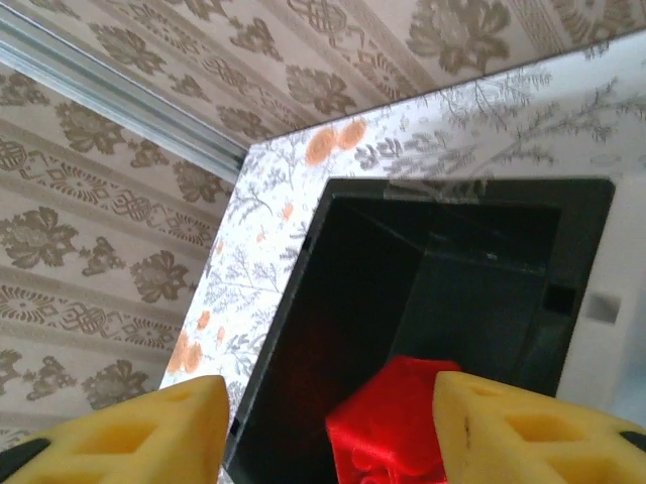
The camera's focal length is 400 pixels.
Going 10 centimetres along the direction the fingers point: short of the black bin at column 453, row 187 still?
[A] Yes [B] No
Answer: [B]
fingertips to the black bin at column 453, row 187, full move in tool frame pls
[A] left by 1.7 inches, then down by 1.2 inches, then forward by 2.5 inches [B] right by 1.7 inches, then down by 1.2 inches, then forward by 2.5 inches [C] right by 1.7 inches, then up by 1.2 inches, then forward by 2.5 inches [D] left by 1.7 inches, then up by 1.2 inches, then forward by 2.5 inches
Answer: [C]
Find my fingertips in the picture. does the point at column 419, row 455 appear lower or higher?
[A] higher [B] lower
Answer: [B]
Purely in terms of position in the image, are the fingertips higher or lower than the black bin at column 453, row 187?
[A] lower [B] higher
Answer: [A]
